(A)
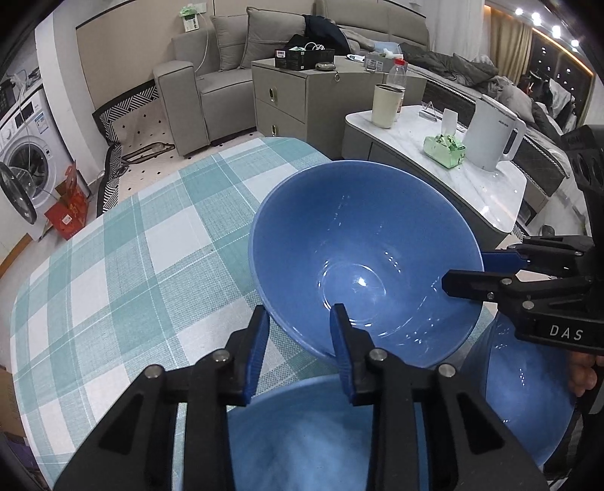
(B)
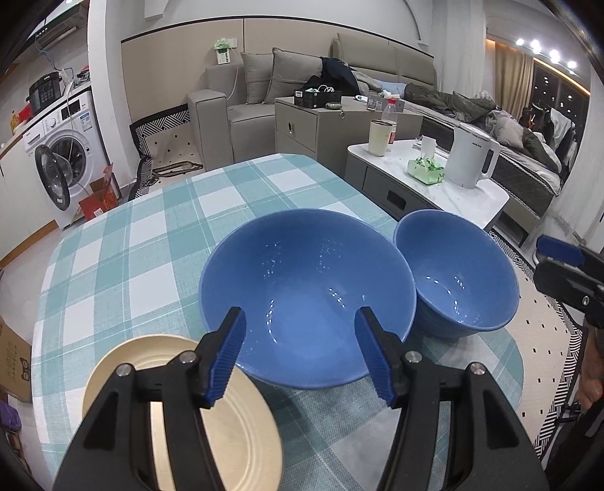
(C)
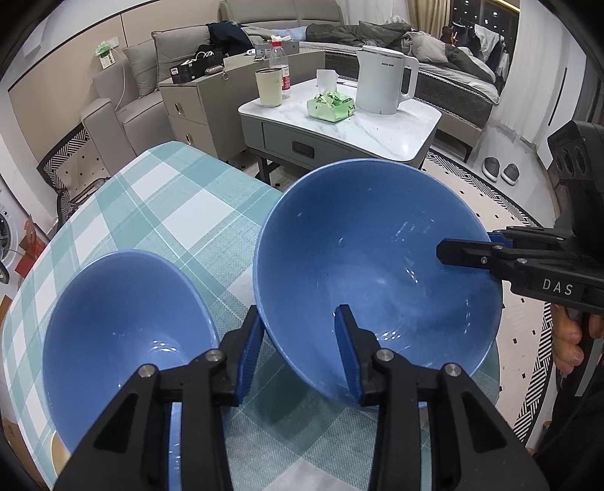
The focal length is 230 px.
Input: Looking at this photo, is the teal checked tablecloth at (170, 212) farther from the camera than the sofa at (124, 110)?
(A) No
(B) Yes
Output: A
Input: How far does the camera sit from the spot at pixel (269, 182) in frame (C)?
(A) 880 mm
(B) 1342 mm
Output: A
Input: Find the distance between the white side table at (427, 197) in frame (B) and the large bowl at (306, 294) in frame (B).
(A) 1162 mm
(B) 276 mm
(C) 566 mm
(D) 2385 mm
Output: C
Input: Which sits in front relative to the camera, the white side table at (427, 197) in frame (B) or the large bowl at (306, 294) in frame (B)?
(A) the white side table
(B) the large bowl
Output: B
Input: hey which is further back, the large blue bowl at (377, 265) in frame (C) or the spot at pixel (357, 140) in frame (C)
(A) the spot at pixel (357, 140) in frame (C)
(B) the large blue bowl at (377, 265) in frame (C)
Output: A
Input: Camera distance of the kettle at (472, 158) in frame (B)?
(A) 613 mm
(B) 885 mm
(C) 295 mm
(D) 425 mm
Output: A
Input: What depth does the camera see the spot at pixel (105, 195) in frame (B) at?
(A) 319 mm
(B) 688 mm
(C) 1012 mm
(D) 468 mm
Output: C
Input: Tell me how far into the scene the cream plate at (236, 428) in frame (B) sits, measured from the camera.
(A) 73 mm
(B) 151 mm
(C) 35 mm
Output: B
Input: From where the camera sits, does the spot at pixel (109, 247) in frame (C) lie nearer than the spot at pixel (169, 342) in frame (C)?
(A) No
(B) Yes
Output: A
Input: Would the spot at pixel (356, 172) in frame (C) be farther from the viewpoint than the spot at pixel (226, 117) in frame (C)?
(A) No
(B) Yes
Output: A
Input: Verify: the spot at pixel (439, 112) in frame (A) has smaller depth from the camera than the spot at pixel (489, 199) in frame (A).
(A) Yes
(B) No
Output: B
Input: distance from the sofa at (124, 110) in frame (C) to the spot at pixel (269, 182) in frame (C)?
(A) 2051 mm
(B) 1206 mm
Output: B
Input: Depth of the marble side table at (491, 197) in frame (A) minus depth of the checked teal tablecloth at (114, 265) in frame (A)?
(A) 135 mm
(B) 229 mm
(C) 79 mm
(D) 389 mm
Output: B
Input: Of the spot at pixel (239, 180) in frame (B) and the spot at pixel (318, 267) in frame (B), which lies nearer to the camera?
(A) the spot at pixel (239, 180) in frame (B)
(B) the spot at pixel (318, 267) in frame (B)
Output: B
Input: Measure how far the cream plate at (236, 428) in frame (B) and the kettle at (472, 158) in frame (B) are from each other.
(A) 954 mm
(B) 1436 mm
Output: A
